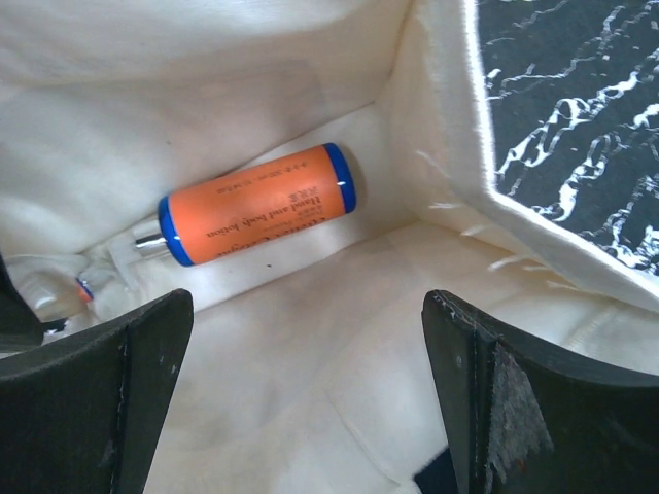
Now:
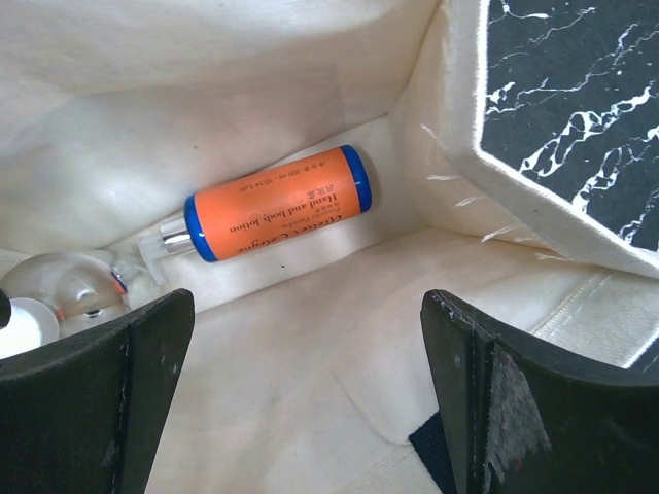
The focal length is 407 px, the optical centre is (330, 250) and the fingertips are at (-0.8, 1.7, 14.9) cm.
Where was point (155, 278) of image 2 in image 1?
[129, 283]
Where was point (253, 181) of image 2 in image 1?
[231, 182]
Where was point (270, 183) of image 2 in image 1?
[249, 185]
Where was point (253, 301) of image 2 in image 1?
[240, 303]
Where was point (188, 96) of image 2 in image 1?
[155, 90]
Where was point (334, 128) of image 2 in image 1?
[316, 119]
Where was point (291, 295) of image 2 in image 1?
[281, 296]
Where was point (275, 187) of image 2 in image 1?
[255, 189]
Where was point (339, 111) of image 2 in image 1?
[321, 103]
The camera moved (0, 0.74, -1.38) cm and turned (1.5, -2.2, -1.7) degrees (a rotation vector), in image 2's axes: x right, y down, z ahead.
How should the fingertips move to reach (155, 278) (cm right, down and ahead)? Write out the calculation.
Match in image 1: (129, 283)
Lens distortion: small, but the shift is too small to rely on once the turn is undone
Depth ≈ 32.5 cm
Right of the camera = (x - centre x) * depth / focal length = (155 - 330) * 32.5 / 407 = -14.0 cm
Down from the camera = (y - centre y) * depth / focal length = (278 - 250) * 32.5 / 407 = 2.2 cm
Offset = (right, down, depth) - fingertips = (-14.0, 2.2, 32.5) - (-0.8, 1.7, 14.9) = (-13.2, 0.5, 17.6) cm
Between the fingers? no
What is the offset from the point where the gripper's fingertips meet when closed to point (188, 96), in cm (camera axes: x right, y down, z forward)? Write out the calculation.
Match in image 1: (155, 90)
Lens distortion: small
With the camera's turn undone = (155, 90) rotated by (-1.5, 2.2, 1.7) degrees = (179, 100)
Shift in x = 179 - 188 = -9 px, too small to triangulate
Depth ≈ 23.3 cm
Right of the camera = (x - centre x) * depth / focal length = (188 - 330) * 23.3 / 407 = -8.1 cm
Down from the camera = (y - centre y) * depth / focal length = (96 - 250) * 23.3 / 407 = -8.8 cm
Offset = (right, down, depth) - fingertips = (-8.1, -8.8, 23.3) - (-0.8, 1.7, 14.9) = (-7.3, -10.5, 8.4) cm
Between the fingers? no
